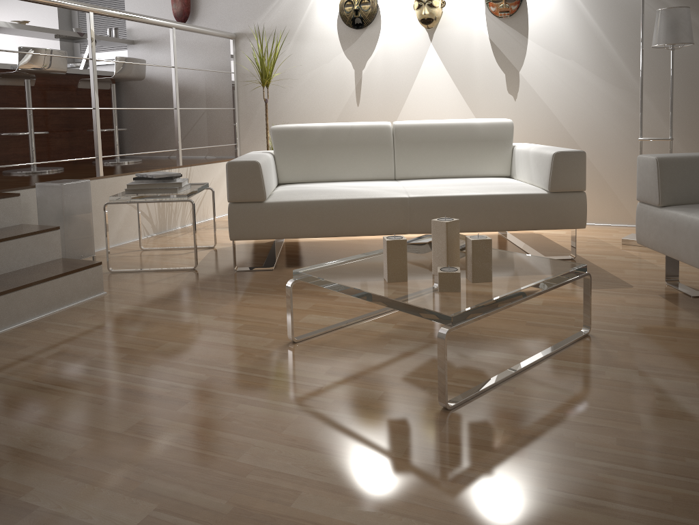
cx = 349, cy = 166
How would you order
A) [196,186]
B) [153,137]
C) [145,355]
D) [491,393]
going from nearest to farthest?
[491,393] < [145,355] < [196,186] < [153,137]

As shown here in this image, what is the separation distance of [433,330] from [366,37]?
9.44 ft

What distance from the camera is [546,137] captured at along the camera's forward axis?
4.10m

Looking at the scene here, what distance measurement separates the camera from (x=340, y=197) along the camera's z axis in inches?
116

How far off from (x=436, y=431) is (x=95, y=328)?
1432 millimetres

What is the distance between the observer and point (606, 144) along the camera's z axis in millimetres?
3959

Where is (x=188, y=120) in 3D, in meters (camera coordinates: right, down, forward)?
(-1.42, -0.41, 5.28)

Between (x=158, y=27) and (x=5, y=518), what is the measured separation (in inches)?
184

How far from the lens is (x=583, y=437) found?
142cm

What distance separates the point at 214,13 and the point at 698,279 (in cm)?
404

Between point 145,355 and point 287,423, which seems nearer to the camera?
point 287,423

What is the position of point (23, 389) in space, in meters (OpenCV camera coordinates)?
(-0.96, 0.66, 1.77)

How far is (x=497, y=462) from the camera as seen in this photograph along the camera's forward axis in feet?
4.37

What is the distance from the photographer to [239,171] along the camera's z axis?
2.88 m

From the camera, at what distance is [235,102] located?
5.04 metres

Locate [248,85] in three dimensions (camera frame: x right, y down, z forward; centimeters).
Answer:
(-84, -68, 501)

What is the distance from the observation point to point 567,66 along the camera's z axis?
4009 millimetres

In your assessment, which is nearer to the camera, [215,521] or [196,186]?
[215,521]

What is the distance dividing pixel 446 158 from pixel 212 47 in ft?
8.36

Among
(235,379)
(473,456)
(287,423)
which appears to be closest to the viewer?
(473,456)

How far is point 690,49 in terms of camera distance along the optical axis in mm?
3720

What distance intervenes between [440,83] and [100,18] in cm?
346

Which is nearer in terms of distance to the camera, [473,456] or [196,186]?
[473,456]
